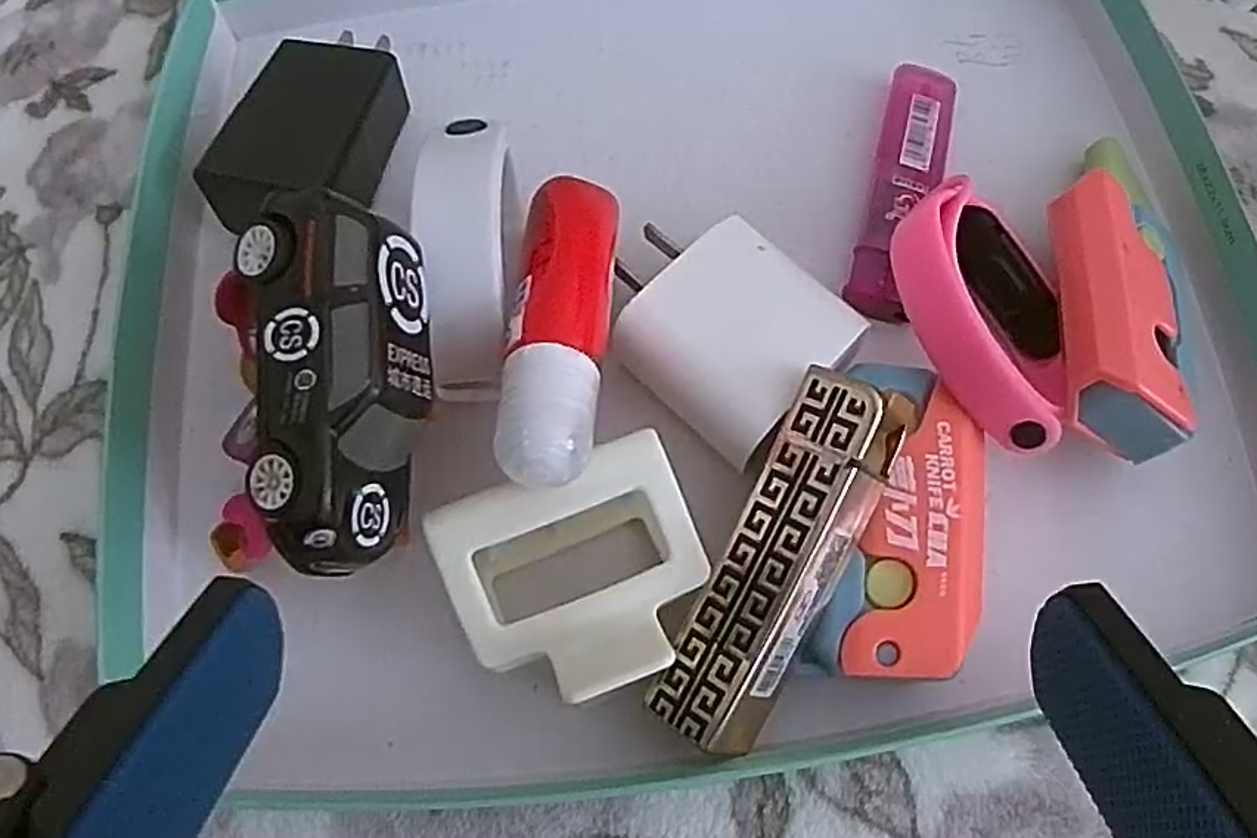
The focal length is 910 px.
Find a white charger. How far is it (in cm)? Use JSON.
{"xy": [738, 337], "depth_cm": 19.3}
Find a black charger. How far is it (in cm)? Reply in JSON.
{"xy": [310, 137], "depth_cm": 21.5}
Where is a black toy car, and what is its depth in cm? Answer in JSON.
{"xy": [332, 381], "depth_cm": 15.1}
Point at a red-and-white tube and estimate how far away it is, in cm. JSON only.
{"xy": [553, 314], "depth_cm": 17.9}
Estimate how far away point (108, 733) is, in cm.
6.7
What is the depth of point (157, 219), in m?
0.215
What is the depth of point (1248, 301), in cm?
21.0
